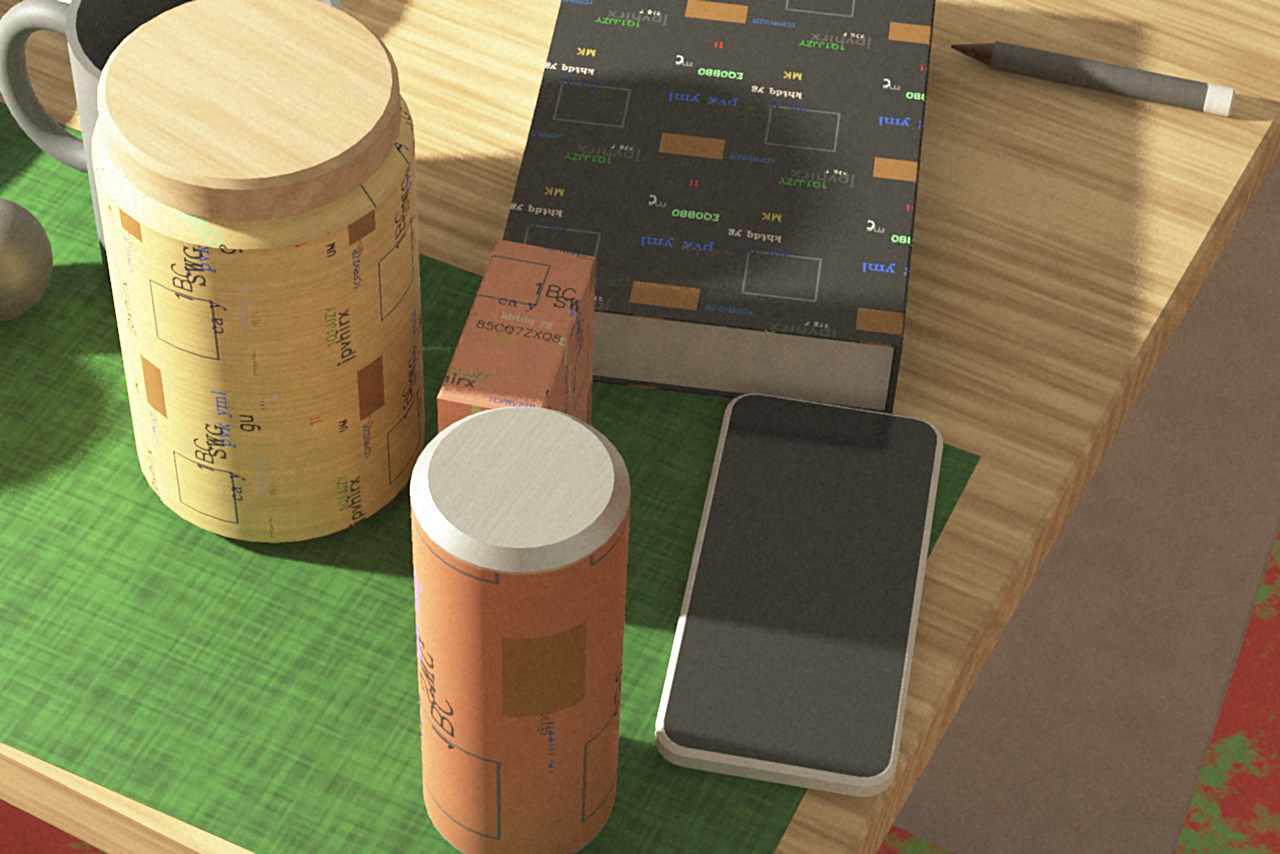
Input: Looking at this photo, would you say the can near (520,628) is nearer to the camera than the pen near (1102,76)?
Output: Yes
Input: Which of the jar near (264,264) or the book near (735,189) is the shorter distance from the camera?
Output: jar
Input: Pixel (1231,269) is how far from the camera, in centimeters?
Output: 139.2
Input: Pixel (197,427) — depth, in centimeters?
Output: 76.9
Input: Compute the depth of pixel (380,223) in camera coordinates. (Unit: centimeters)
Output: 73.1
Input: Is pixel (423,188) less than 200 centimeters out from the lens?
Output: Yes
